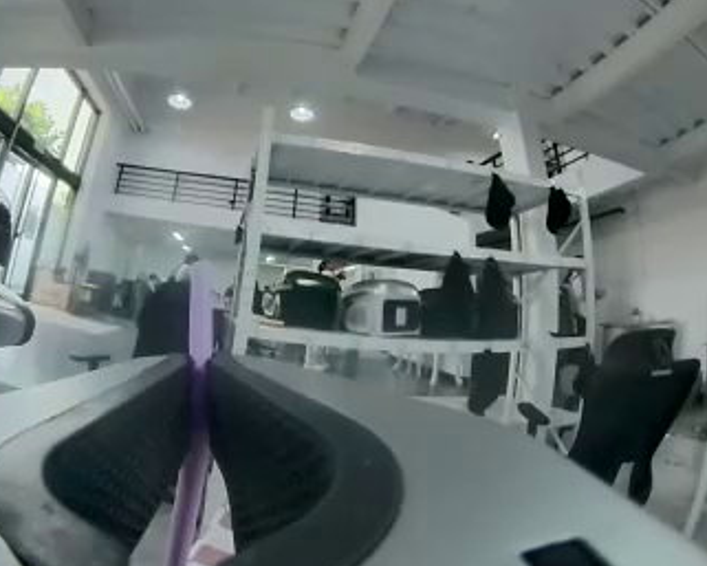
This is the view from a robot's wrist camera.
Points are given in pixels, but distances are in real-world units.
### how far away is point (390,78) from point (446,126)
approximately 3.85 m

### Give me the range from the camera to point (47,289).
approximately 3.89 m

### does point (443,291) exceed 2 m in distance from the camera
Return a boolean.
false

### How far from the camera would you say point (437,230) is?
approximately 4.76 m

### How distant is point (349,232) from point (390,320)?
approximately 0.45 m

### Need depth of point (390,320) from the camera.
approximately 1.61 m

